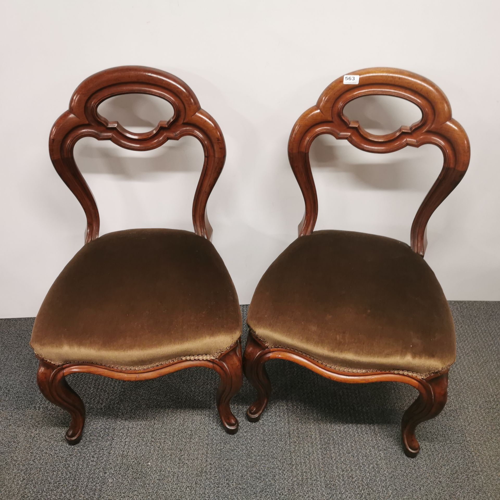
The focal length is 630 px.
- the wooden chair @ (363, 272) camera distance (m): 1.38
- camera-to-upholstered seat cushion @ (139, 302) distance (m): 1.31
